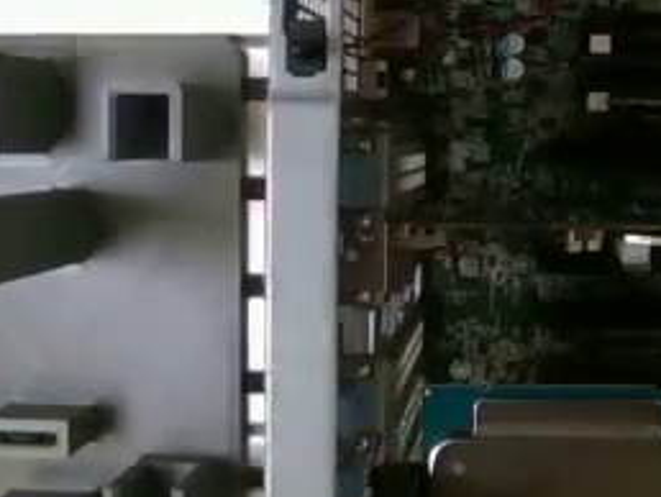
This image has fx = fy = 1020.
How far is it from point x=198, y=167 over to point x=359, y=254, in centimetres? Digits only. 15.9
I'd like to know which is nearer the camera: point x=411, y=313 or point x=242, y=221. point x=411, y=313
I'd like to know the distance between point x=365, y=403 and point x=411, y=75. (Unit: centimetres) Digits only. 14.0
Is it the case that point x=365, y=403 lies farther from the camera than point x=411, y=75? No.
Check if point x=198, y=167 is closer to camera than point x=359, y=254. No.
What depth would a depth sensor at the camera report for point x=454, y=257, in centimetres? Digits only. 38.3
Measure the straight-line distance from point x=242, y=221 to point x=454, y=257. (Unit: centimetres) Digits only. 8.9
